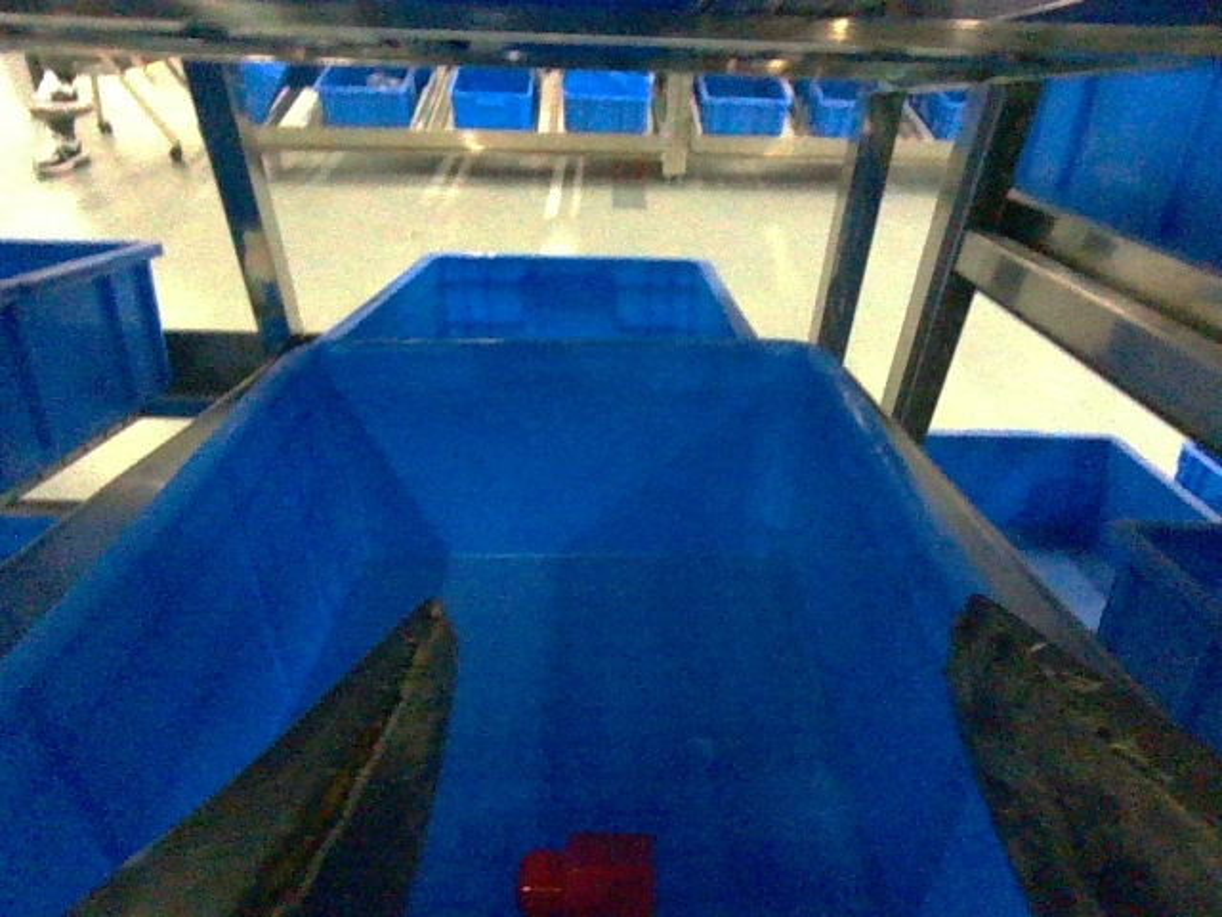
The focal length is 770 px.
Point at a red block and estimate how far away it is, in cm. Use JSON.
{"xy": [589, 881], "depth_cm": 30.8}
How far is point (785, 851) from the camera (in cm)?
36.4
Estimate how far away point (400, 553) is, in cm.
54.3
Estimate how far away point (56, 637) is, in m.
0.249
